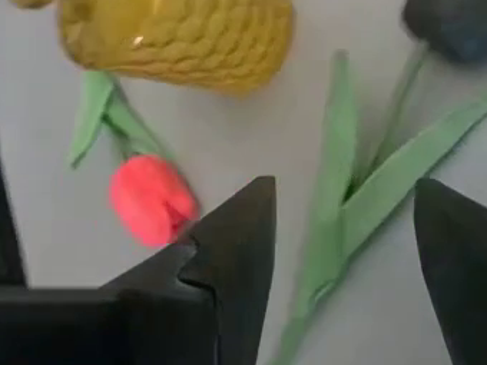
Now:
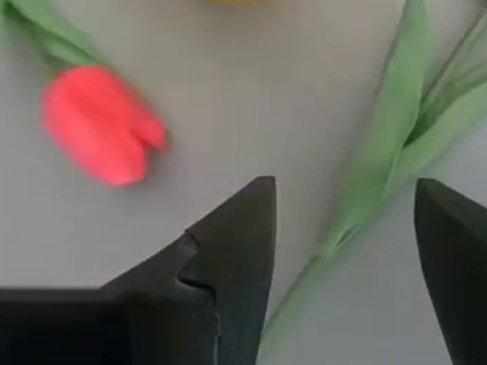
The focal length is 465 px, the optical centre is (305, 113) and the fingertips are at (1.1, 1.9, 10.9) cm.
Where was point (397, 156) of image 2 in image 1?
[339, 214]
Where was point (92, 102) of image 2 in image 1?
[137, 180]
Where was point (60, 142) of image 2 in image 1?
[116, 211]
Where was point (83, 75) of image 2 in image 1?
[137, 161]
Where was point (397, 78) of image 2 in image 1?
[333, 140]
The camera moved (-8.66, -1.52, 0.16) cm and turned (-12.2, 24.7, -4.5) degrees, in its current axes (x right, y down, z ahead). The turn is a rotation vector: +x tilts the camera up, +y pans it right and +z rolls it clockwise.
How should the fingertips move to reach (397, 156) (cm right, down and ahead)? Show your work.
Match in image 1: (339, 214)
Lens distortion: small
Without the rotation = (339, 214) rotated by (12.2, -24.7, 4.5) degrees = (127, 109)
Parallax in x = 127 − 397 = -270 px
Pixels from centre = 127 − 305 = -178 px
Depth = (focal length × move right − pixels from centre × move ahead) / parallax = (465 × (-8.66) − (-178) × 0.16) / (-270) = (-4026.9 − (-28.48)) / (-270) = -3998.42 / (-270) = 14.8 cm
Right of the camera = (x − centre x) × depth / focal length = (397 − 305) × 14.8 / 465 = 2.9 cm
Down from the camera = (y − centre y) × depth / focal length = (156 − 113) × 14.8 / 465 = 1.4 cm
From the fingertips = (right, down, depth) − fingertips = (2.9, 1.4, 14.8) − (1.1, 1.9, 10.9) = (1.8, -0.5, 3.9) cm
Is that point where the fingertips would close? no
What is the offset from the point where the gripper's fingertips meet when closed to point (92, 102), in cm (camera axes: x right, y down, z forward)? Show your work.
Match in image 1: (137, 180)
Lens distortion: small
Without the rotation = (137, 180) rotated by (12.2, -24.7, 4.5) degrees = (-154, 57)
Parallax in x = -154 − 92 = -246 px
Pixels from centre = -154 − 305 = -459 px
Depth = (focal length × move right − pixels from centre × move ahead) / parallax = (465 × (-8.66) − (-459) × 0.16) / (-246) = (-4026.9 − (-73.44)) / (-246) = -3953.46 / (-246) = 16.1 cm
Right of the camera = (x − centre x) × depth / focal length = (92 − 305) × 16.1 / 465 = -7.4 cm
Down from the camera = (y − centre y) × depth / focal length = (102 − 113) × 16.1 / 465 = -0.4 cm
From the fingertips = (right, down, depth) − fingertips = (-7.4, -0.4, 16.1) − (1.1, 1.9, 10.9) = (-8.5, -2.3, 5.2) cm
Is that point where the fingertips would close? no
